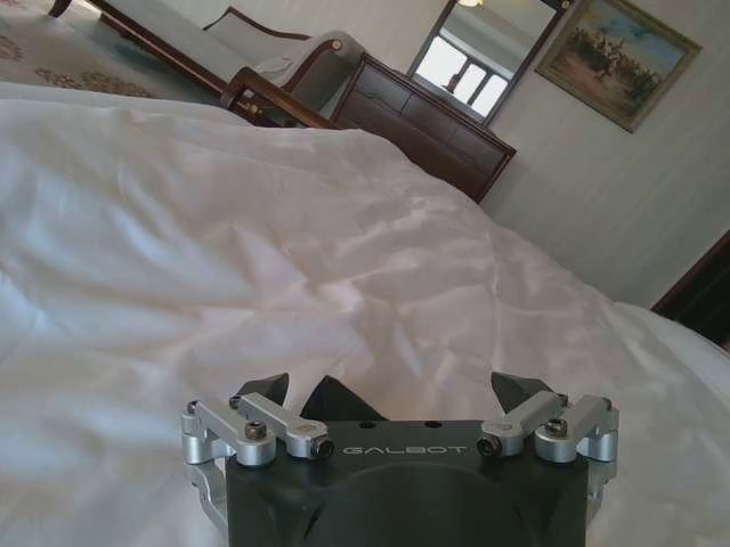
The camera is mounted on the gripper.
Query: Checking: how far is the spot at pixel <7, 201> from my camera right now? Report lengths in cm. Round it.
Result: 24cm
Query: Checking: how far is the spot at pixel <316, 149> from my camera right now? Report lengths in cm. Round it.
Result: 78cm
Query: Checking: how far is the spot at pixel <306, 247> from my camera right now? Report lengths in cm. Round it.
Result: 47cm
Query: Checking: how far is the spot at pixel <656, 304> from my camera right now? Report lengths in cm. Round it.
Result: 328cm
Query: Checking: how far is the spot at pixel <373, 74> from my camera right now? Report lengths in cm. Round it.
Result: 286cm
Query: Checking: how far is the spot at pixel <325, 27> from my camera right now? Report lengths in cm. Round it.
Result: 322cm
